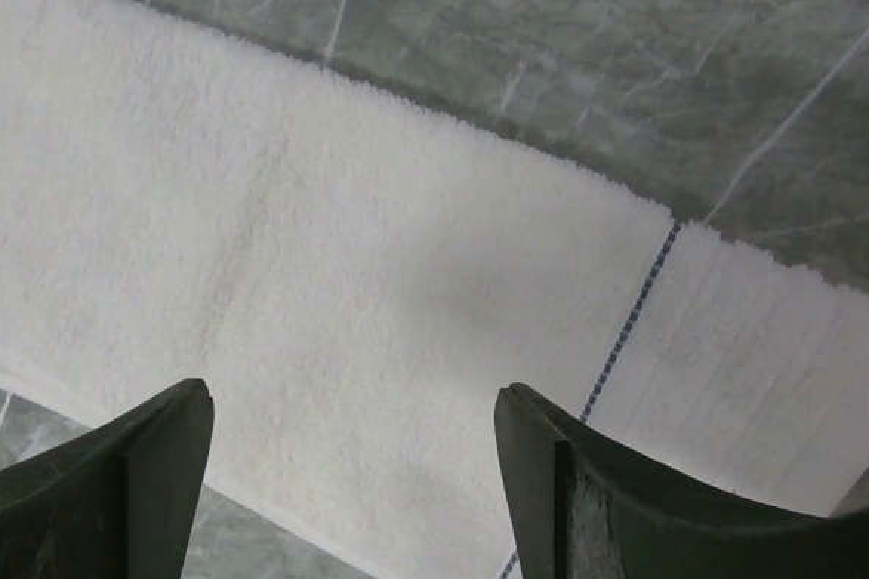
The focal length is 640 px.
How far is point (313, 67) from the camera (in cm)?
22.4
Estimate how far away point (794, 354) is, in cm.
19.7
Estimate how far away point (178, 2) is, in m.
0.23
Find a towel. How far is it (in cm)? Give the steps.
Location: (105, 202)
Edges: (215, 433), (370, 89)
Span in pixels = √((370 − 215)² + (433 − 89)²) = 377 px
Physical span ≈ 13.7 cm
Depth = focal length × physical span ÷ span in pixels = 640 × 13.7 ÷ 377 = 23.3 cm
